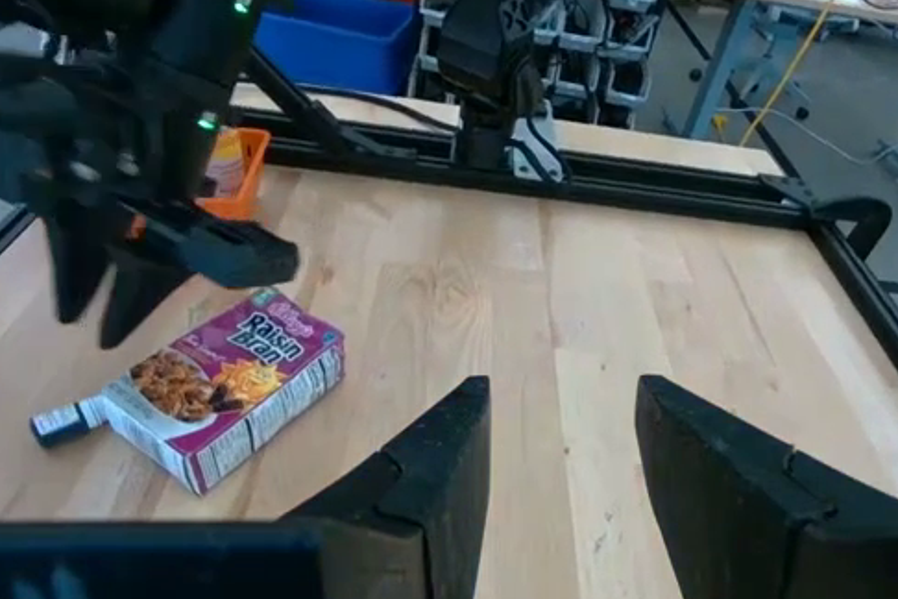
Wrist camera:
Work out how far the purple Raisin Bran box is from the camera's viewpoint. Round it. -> 0.33 metres
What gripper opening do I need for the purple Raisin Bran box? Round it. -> 0.08 metres
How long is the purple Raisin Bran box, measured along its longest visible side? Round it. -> 0.12 metres
